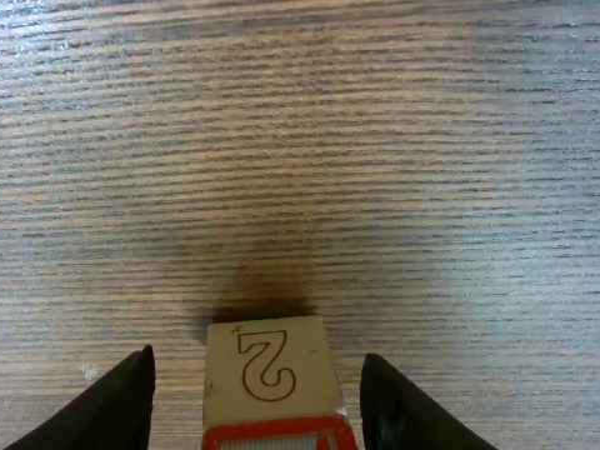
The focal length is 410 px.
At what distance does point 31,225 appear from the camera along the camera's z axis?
90mm

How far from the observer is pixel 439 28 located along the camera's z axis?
7.7cm

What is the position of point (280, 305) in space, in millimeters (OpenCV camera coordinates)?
(-5, 21, 108)

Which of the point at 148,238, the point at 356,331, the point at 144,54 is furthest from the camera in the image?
the point at 356,331

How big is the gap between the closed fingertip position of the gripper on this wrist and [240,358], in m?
0.005

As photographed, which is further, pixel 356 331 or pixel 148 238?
pixel 356 331

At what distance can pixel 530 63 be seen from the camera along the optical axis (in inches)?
3.20

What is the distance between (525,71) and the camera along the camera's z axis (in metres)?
0.082

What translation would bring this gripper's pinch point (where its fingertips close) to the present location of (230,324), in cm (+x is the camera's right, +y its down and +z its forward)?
(-0.8, -0.8, 1.1)

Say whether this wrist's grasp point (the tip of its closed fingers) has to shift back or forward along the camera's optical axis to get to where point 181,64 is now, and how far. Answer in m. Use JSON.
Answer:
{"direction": "back", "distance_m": 0.019}

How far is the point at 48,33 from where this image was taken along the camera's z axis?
0.071 m

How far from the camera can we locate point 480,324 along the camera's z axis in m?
0.116

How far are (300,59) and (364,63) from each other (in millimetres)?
12

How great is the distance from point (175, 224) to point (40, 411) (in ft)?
0.295

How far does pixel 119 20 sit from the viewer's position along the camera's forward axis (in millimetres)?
71

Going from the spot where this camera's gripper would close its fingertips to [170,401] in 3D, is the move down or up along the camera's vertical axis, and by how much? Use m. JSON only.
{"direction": "down", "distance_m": 0.022}

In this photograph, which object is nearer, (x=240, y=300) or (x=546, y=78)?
(x=546, y=78)

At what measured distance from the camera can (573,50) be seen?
0.266ft

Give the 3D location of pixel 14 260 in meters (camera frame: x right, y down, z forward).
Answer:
(-0.072, 0.009, 0.095)

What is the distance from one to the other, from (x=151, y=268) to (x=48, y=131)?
39mm

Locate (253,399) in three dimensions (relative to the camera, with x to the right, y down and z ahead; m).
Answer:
(-0.010, 0.037, 0.085)

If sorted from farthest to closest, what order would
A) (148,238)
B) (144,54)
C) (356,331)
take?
(356,331), (148,238), (144,54)

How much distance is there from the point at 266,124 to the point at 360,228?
33 millimetres

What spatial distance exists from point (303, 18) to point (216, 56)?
1.7 centimetres

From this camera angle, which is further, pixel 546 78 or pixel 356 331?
pixel 356 331

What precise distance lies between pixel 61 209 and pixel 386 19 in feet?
0.262

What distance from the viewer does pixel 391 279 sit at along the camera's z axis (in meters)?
0.106
